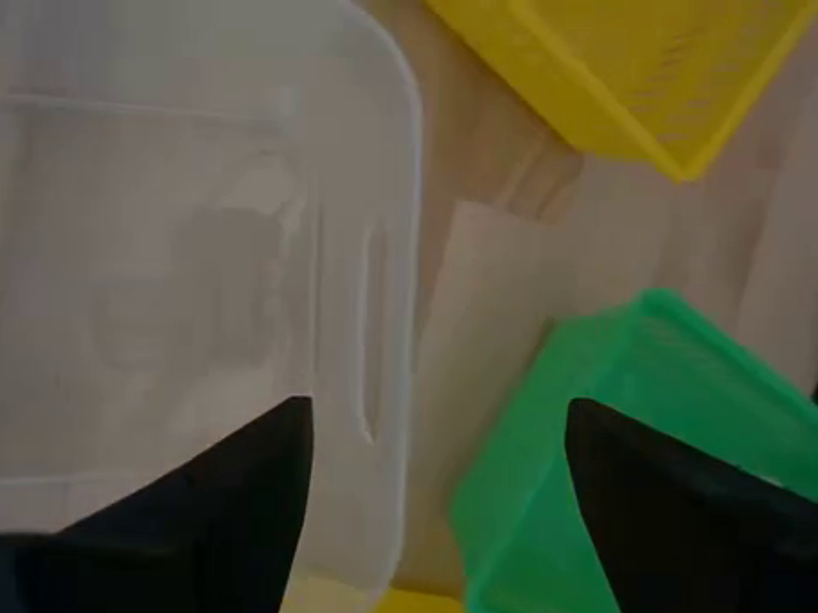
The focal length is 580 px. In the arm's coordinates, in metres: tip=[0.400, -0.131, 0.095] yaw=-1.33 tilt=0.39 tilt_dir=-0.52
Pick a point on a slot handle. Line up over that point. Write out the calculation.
Slot handle: pixel (371, 342)
Where the gripper would land: (350, 364)
Offset right in the image ≈ 0.008 m
Offset up in the image ≈ 0.008 m
Image right, in the arm's axes = (cos(yaw), sin(yaw)) = (cos(-1.33), sin(-1.33)) = (0.238, -0.971)
Image up, in the arm's axes = (-sin(yaw), cos(yaw)) = (0.971, 0.238)
Move = offset right × image right + offset up × image up = 0.008 × (0.238, -0.971) + 0.008 × (0.971, 0.238) = (0.010, -0.006) m
Goal = tip + move = (0.400, -0.131) + (0.010, -0.006) = (0.410, -0.137) m
Distance to move = √(0.010² + (-0.006)²) = 0.012 m
Lined up before the move (within 0.02 m)? 0.012 < 0.02, so yes
